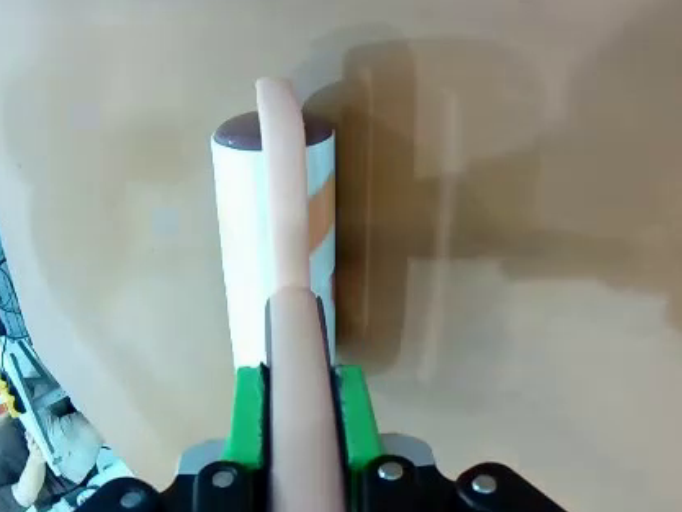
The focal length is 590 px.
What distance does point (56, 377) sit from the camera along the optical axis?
2.339 feet

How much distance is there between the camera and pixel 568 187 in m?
0.15

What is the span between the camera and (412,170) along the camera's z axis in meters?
0.19

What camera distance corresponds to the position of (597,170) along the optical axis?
14.7cm

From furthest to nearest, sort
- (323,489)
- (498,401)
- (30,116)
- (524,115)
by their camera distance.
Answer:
(30,116)
(498,401)
(524,115)
(323,489)

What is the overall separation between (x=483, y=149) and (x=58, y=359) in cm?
65.8

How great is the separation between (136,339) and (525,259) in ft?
1.13

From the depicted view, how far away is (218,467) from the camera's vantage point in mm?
117

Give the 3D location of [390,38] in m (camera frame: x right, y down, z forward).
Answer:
(0.016, -0.070, 0.181)

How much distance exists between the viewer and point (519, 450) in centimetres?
20.0

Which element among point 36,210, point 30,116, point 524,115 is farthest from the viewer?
point 36,210

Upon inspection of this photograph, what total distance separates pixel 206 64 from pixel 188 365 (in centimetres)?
20.8

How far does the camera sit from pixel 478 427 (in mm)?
211

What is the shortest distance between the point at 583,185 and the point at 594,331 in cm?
4.4

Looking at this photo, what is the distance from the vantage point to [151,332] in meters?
0.41

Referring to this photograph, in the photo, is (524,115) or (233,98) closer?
(524,115)

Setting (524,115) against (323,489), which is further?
(524,115)

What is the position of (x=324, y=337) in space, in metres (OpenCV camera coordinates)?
(-0.005, 0.024, 0.175)

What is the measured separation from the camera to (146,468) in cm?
56.0

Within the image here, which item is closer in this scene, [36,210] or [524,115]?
[524,115]

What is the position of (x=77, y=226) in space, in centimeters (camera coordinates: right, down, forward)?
(-21.3, -2.5, 44.7)

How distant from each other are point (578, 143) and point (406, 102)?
60mm

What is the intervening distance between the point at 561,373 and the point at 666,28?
4.27 inches
